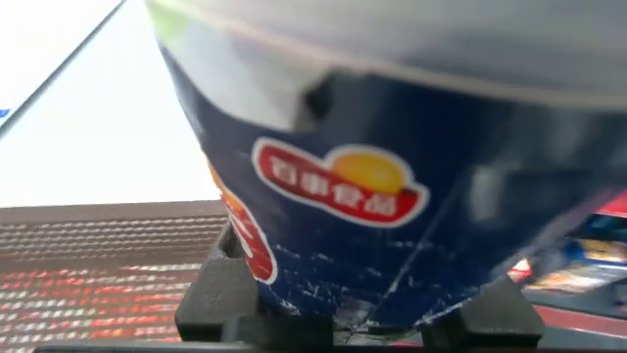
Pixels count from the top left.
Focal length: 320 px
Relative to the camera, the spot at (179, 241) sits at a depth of 34 centimetres.
